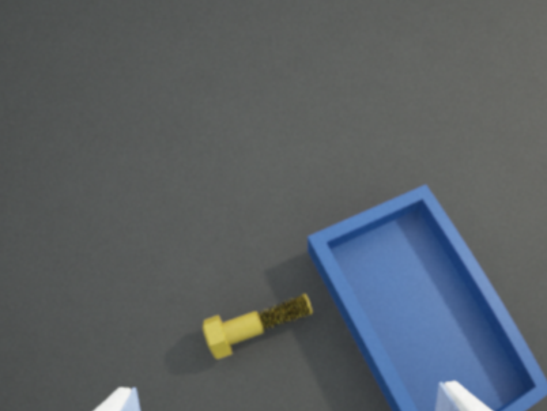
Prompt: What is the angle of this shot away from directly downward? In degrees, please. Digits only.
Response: 29

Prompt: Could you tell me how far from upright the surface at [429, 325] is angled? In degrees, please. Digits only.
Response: 90

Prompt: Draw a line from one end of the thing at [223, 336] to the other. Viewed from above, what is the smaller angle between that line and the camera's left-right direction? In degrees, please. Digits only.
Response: 20

